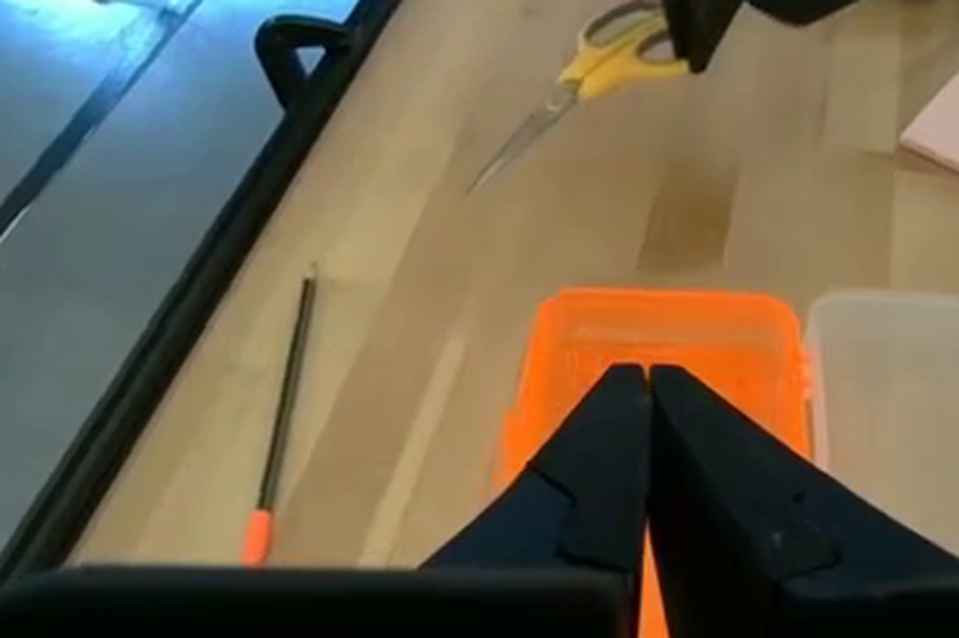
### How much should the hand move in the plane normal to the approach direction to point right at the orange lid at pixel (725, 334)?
right 71 mm, then down 132 mm

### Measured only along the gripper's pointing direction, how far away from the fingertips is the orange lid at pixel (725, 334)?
approx. 308 mm

